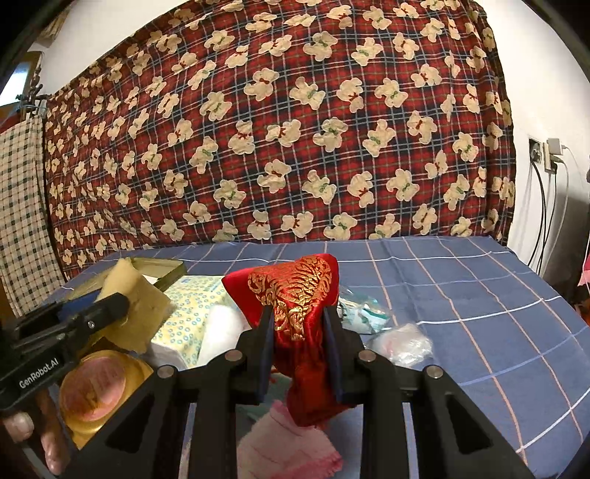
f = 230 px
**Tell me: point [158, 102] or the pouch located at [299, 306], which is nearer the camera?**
The pouch located at [299, 306].

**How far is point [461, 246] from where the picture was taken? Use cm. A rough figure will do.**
About 41 cm.

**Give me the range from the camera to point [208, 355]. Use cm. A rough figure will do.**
About 18 cm.

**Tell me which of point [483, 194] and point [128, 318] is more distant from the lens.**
Point [483, 194].

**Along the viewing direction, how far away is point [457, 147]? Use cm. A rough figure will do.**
About 39 cm.

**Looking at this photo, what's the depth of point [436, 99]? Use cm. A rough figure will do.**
About 34 cm.

